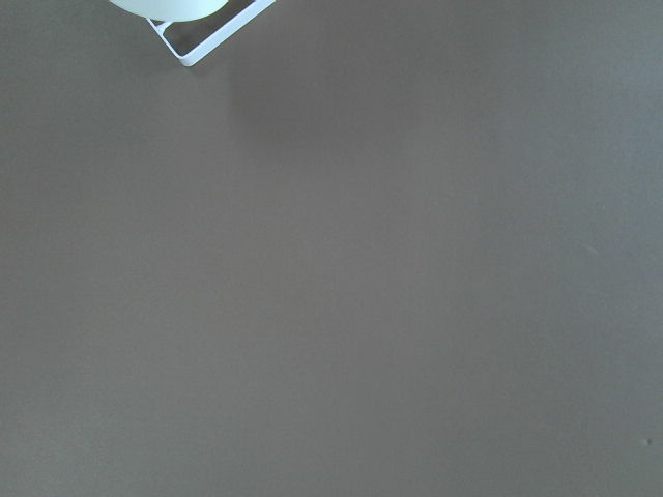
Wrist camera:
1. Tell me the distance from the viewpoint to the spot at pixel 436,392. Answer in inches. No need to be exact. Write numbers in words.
thirteen inches
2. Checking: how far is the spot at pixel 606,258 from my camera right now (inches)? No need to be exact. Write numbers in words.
thirteen inches
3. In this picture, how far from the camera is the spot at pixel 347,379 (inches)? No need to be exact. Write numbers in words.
thirteen inches
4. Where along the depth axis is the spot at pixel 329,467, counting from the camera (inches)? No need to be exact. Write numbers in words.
thirteen inches
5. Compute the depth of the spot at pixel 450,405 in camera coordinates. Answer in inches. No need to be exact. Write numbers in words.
thirteen inches
